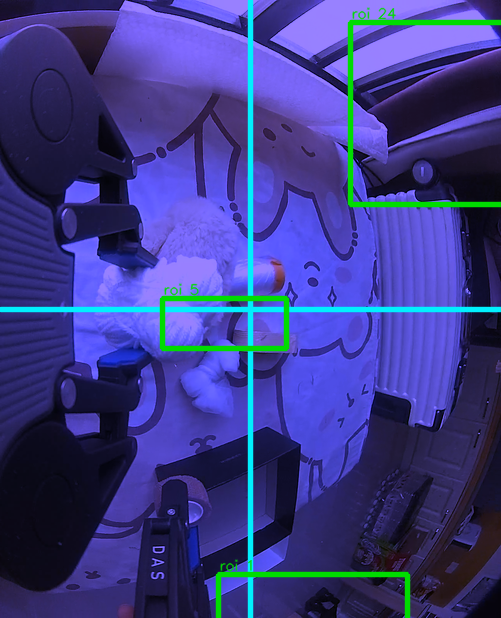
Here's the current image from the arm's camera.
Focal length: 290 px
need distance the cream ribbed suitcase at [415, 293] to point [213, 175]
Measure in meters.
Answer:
approximately 0.428m
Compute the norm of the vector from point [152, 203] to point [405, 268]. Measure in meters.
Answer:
approximately 0.473m
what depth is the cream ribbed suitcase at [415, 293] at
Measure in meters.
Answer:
approximately 0.460m
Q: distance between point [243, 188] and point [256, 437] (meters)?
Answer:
approximately 0.334m
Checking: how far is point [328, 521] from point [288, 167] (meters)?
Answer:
approximately 1.237m
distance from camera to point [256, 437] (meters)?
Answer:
approximately 0.367m
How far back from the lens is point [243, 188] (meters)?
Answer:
approximately 0.357m
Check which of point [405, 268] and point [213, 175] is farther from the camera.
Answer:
point [405, 268]
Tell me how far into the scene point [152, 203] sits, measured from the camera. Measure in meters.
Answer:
approximately 0.294m
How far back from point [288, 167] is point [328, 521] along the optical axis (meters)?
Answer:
approximately 0.478m
